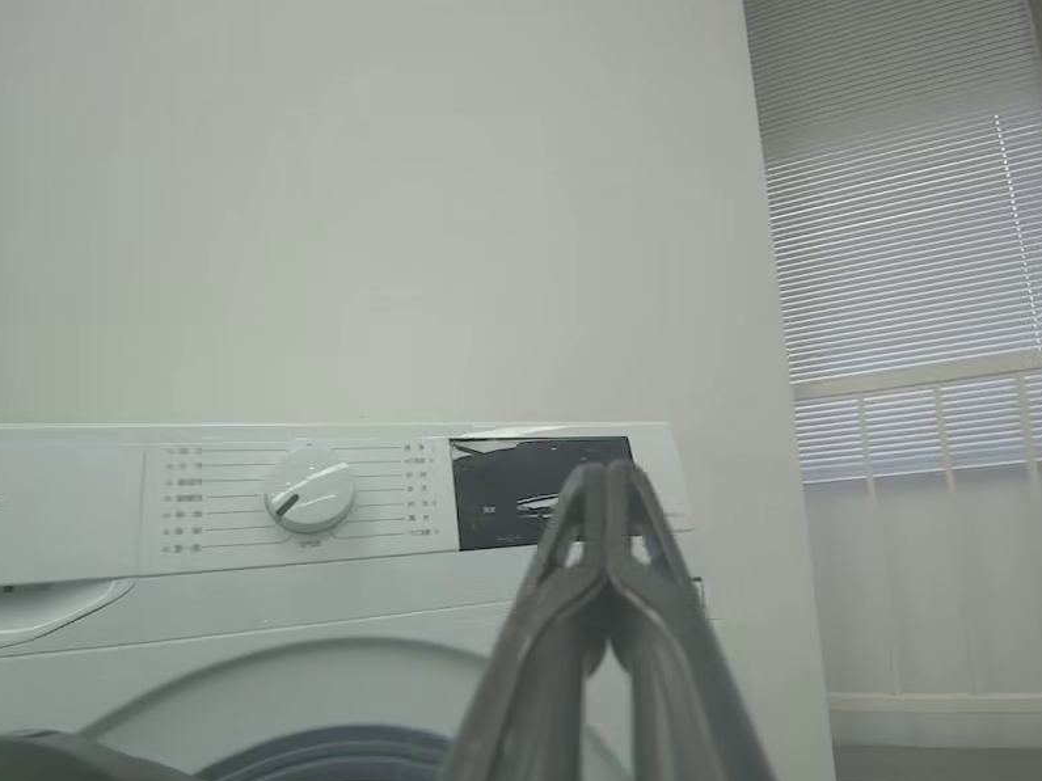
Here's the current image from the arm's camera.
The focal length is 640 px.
Operator: Can you estimate how wide the round white dial at 309,482 actually is? Give it in millimeters.
Robot: 56 mm or so.
Operator: Distance of the washing machine at 198,594 from the lens? Give it in millimeters.
Robot: Looks like 398 mm.
